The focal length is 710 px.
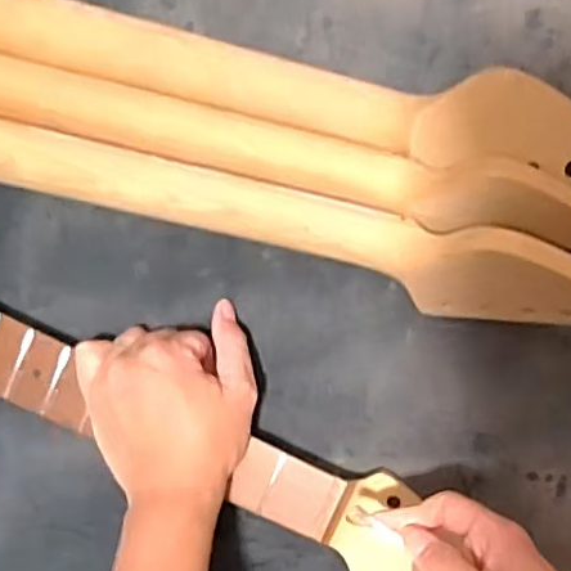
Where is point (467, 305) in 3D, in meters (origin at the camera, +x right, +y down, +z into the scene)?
(0.113, 0.013, 0.432)

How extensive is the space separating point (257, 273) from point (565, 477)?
0.243 m

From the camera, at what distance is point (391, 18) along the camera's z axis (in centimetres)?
46.2

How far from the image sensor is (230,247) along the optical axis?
483 mm

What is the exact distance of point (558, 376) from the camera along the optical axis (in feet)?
1.446

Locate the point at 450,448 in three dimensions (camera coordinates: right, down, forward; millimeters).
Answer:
(110, 108, 450)

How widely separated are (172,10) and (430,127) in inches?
7.17

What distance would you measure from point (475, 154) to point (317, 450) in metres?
0.210

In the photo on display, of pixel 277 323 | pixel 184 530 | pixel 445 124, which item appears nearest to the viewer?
pixel 184 530

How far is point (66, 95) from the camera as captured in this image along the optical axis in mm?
470

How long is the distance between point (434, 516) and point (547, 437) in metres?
0.106

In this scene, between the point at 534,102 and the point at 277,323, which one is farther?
the point at 277,323

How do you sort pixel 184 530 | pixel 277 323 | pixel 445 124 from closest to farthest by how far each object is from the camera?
1. pixel 184 530
2. pixel 445 124
3. pixel 277 323

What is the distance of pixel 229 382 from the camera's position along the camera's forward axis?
1.433 feet

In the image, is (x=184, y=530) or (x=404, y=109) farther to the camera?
(x=404, y=109)

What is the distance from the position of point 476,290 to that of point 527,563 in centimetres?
16.1

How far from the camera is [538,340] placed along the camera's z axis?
0.444 metres

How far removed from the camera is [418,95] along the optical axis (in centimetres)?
44.1

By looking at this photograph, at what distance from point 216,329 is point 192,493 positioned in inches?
4.25

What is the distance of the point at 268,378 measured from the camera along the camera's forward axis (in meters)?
0.475

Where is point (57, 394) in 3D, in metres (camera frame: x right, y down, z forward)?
(-0.143, 0.073, 0.479)

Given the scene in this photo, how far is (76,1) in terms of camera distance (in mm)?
497
